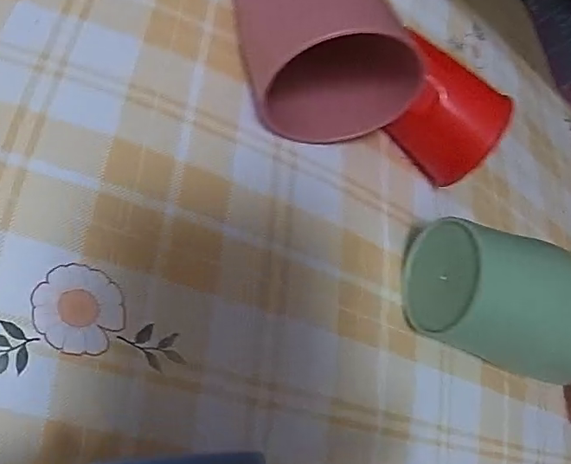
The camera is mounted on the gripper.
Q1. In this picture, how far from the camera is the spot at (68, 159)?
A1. 6.9 inches.

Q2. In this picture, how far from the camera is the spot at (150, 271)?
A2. 6.9 inches.

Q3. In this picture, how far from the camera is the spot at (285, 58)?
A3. 7.5 inches.

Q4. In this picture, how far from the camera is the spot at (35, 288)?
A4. 5.9 inches.

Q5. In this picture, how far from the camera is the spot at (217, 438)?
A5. 6.6 inches.

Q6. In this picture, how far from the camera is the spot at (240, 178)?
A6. 8.4 inches.

